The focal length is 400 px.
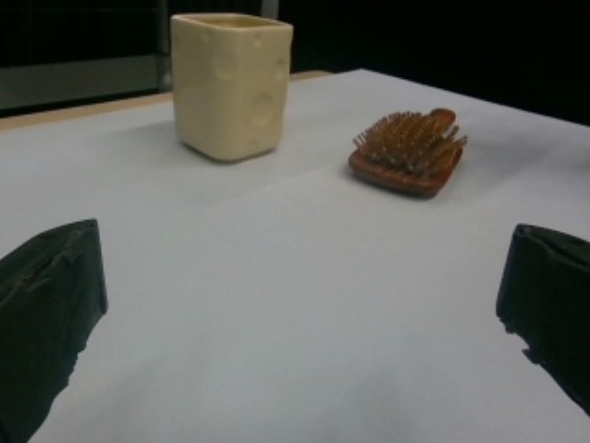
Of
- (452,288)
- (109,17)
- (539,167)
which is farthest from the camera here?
(109,17)

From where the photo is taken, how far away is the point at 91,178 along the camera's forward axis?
0.309 meters

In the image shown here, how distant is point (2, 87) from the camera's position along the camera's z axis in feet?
4.603

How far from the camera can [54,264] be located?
6.8cm

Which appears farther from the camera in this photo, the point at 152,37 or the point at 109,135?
the point at 152,37

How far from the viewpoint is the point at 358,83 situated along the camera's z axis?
65.4cm

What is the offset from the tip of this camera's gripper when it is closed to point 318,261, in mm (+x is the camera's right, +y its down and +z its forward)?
(13, 17, 138)

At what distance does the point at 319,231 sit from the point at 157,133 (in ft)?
0.724

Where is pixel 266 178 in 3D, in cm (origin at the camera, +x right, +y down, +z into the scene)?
(-2.5, -3.7, 34.2)

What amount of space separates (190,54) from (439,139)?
231mm

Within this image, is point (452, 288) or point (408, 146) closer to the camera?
point (452, 288)

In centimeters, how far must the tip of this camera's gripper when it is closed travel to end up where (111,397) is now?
10.9

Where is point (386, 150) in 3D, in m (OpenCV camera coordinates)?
(0.077, -0.060, 0.348)

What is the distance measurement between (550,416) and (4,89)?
5.942 feet

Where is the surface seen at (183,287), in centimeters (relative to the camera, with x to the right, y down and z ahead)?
(-6.2, 3.6, 21.7)

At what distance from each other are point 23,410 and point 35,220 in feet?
0.764

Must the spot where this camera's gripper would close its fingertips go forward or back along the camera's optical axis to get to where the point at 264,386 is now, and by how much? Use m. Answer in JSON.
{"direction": "forward", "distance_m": 0.058}

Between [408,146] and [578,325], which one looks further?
[408,146]

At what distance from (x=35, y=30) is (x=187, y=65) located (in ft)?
5.050

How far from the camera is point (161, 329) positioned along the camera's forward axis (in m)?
0.191

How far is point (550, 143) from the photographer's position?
1.617 ft

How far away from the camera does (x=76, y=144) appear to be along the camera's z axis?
1.182ft

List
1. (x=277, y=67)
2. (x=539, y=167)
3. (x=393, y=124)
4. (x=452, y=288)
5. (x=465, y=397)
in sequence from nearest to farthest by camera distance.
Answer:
1. (x=465, y=397)
2. (x=452, y=288)
3. (x=277, y=67)
4. (x=393, y=124)
5. (x=539, y=167)

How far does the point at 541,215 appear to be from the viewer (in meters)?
0.337

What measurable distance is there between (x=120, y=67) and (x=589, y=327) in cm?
190.3

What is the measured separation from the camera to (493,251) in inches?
11.16

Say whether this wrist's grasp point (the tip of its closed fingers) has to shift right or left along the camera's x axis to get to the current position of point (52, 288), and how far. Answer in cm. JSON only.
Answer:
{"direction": "left", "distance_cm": 4.3}
